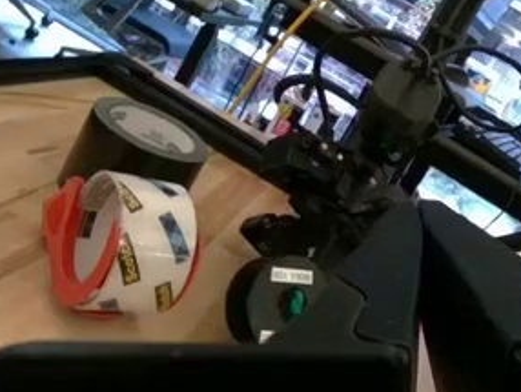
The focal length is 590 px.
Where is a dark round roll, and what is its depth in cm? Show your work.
Location: (132, 143)
Opposite edges: (77, 140), (206, 146)
Apparent size = sqrt((206 - 77)^2 + (146 - 140)^2) = 129 px
Real size ≈ 11.0 cm
Distance = focal length * real size / apparent size = 590 * 11.0 / 129 = 50.3 cm
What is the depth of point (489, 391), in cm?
6.2
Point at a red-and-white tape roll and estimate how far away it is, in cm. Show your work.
Location: (119, 217)
Opposite edges: (121, 174), (121, 310)
Apparent size = 310 - 174 = 136 px
Real size ≈ 8.3 cm
Distance = focal length * real size / apparent size = 590 * 8.3 / 136 = 36.0 cm
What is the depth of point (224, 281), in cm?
50.1
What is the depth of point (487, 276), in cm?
7.2
